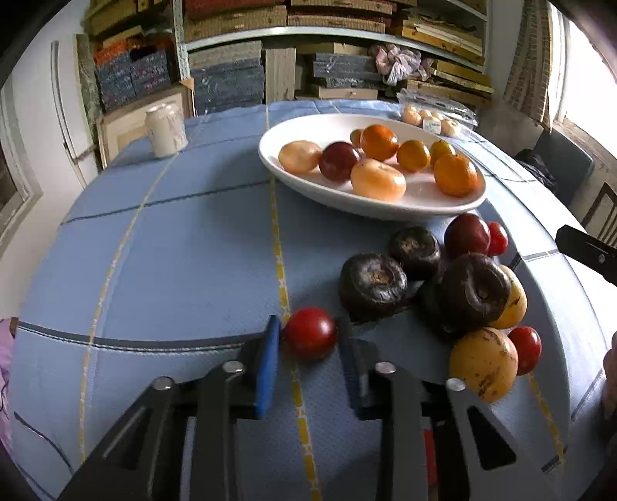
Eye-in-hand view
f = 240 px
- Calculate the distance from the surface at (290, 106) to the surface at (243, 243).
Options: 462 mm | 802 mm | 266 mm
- 462 mm
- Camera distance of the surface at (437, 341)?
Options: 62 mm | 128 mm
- 128 mm
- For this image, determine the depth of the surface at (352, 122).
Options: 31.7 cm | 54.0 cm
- 31.7 cm
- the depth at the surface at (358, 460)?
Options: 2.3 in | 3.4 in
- 3.4 in
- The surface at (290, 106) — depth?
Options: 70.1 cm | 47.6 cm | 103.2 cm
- 47.6 cm
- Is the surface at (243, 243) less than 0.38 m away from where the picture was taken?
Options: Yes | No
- Yes
